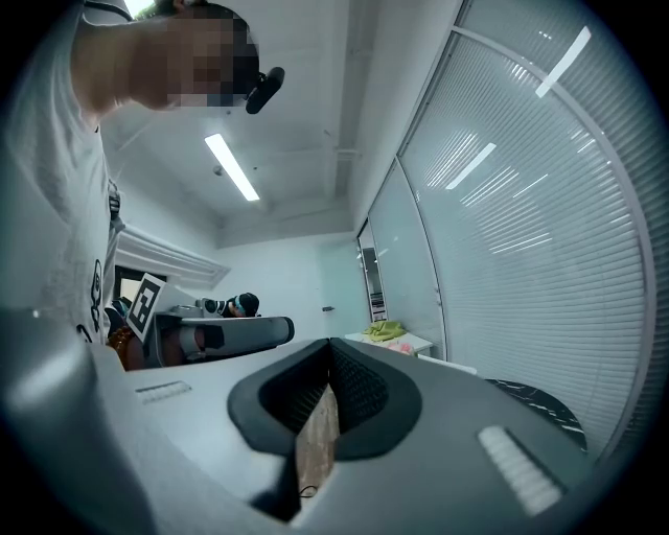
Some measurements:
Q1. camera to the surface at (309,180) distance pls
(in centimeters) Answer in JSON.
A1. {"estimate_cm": 277.6}

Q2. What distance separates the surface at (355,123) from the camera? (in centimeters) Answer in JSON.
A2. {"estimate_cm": 180.4}

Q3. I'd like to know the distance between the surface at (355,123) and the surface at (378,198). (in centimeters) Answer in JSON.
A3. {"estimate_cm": 121.2}

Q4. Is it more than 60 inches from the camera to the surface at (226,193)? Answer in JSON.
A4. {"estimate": true}

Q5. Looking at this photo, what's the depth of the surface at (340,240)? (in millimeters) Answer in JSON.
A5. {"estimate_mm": 3148}

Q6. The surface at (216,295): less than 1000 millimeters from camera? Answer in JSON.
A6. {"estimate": false}

